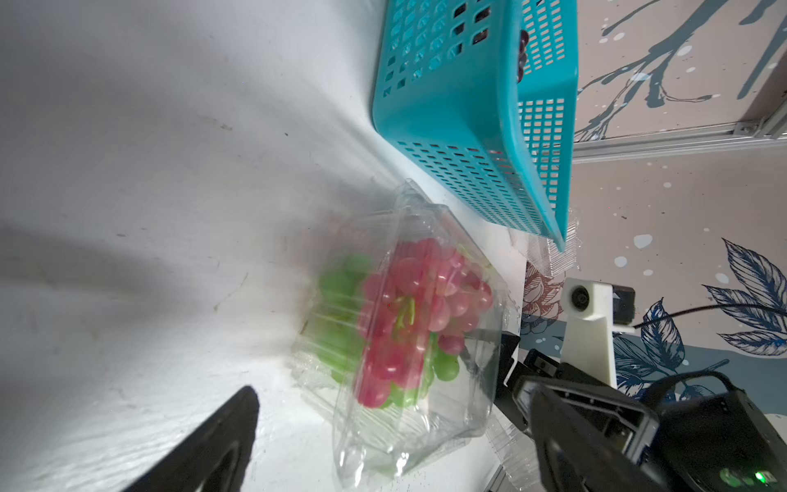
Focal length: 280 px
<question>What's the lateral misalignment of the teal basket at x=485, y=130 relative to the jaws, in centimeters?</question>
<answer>The lateral move that lines the hand up with the teal basket at x=485, y=130 is 4.6 centimeters to the right.</answer>
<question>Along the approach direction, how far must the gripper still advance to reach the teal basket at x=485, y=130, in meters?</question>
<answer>In the gripper's forward direction, the gap from the tips to the teal basket at x=485, y=130 measures 0.084 meters.</answer>
